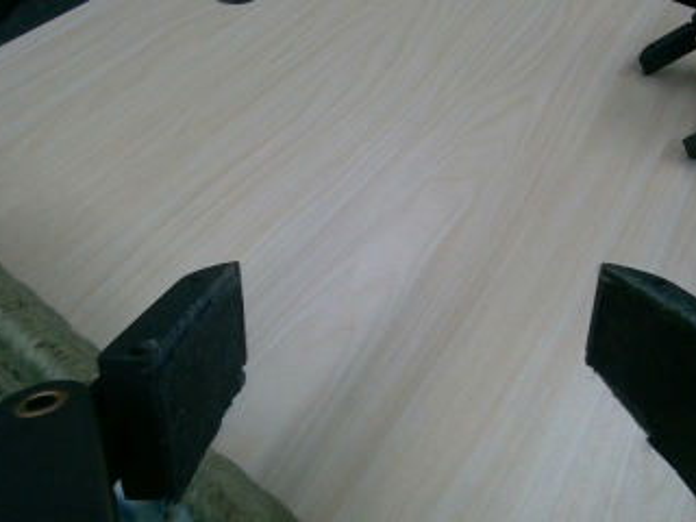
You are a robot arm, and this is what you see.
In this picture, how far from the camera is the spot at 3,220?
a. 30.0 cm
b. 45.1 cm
a
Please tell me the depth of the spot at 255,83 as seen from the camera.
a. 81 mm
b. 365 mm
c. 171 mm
b
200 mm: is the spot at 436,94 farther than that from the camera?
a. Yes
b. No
a
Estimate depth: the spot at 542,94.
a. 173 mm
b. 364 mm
b
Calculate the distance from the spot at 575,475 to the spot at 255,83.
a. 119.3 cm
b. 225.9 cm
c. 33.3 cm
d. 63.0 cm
c
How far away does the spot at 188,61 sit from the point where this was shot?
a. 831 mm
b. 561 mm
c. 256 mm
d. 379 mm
d
